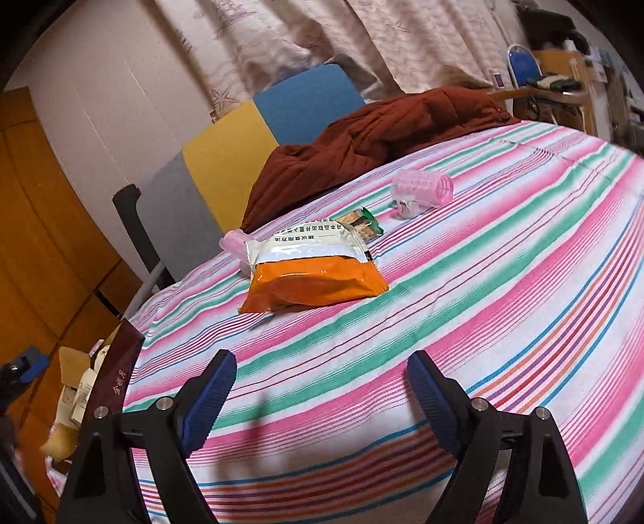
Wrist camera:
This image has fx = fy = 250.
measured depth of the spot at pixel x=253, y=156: 83.3 cm
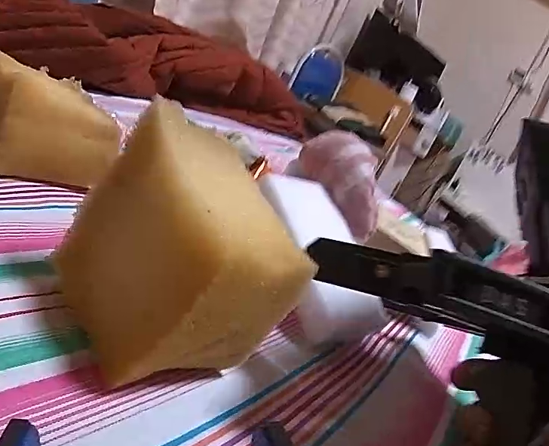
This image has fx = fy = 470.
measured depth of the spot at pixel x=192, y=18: 132.0 cm
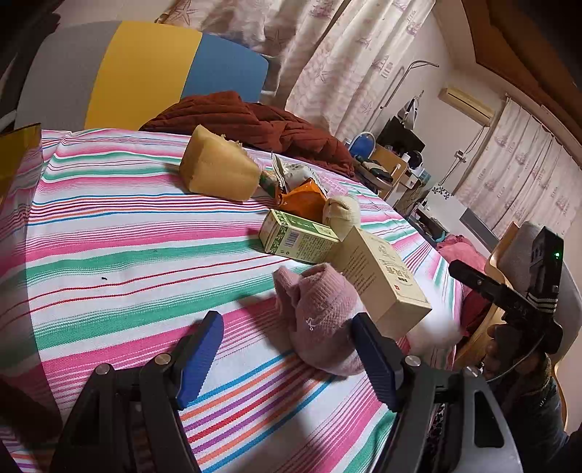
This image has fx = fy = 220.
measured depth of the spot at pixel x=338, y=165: 70.5 cm
